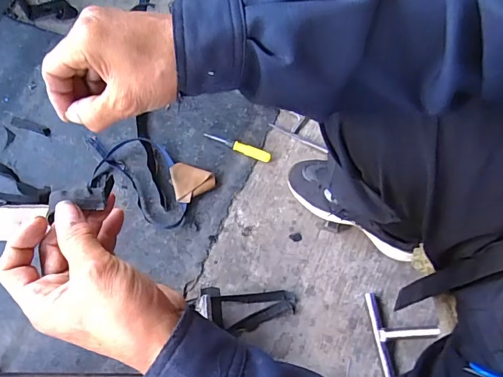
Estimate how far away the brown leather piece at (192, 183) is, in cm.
82.6
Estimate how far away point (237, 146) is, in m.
0.815
